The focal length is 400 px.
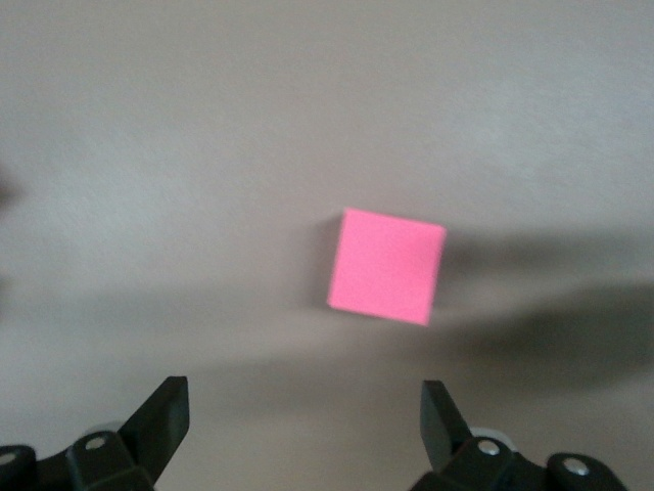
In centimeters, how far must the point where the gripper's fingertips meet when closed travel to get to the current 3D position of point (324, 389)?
14.7

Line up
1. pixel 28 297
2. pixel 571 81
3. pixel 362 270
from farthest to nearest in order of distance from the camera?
1. pixel 28 297
2. pixel 571 81
3. pixel 362 270

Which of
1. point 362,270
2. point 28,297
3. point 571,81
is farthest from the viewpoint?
point 28,297

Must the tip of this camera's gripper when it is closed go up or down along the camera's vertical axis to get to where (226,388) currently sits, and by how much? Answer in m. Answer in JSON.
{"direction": "down", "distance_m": 0.045}

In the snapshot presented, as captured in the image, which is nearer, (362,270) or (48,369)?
(362,270)

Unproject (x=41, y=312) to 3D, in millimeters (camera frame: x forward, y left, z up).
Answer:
(310, 228, -49)

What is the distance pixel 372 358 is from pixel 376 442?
0.067 m

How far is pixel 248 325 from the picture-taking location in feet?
0.994

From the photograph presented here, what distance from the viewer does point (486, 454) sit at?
10.2cm

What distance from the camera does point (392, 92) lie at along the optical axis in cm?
28.4

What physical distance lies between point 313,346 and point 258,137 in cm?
16.1

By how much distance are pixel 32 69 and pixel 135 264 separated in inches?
6.49

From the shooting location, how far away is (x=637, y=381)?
29.0 centimetres

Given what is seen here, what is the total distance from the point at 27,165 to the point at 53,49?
8.9 cm

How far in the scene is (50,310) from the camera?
310 millimetres

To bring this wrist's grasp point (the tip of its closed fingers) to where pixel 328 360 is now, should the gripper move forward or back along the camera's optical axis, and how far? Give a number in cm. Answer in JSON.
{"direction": "forward", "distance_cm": 13.8}

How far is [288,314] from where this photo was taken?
301mm

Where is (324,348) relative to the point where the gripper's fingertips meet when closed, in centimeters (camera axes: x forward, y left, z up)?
(13.7, -0.6, -1.2)

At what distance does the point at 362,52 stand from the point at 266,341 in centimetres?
22.4

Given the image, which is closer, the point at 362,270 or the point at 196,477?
the point at 362,270

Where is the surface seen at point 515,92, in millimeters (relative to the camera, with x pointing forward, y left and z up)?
(280, -132, 112)

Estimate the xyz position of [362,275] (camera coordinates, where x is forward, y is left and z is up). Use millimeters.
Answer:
(236, -19, -15)

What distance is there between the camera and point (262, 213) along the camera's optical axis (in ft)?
0.970

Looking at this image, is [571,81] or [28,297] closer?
[571,81]

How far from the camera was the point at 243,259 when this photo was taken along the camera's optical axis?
0.299 meters

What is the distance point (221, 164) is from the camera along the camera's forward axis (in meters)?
0.294

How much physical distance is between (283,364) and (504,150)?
227 millimetres
